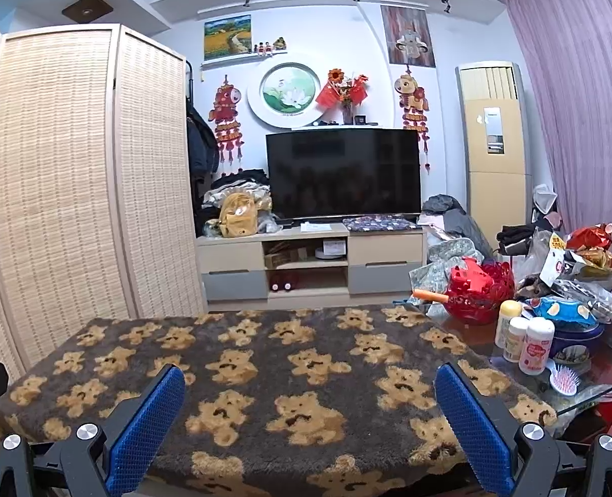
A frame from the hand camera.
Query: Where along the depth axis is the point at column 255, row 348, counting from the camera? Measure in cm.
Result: 65.7 cm
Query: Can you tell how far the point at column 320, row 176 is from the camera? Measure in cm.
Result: 213.6 cm
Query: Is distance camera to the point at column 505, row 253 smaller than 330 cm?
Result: Yes
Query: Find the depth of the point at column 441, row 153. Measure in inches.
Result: 87.4 in
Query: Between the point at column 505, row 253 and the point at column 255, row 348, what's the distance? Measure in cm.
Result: 168.3 cm
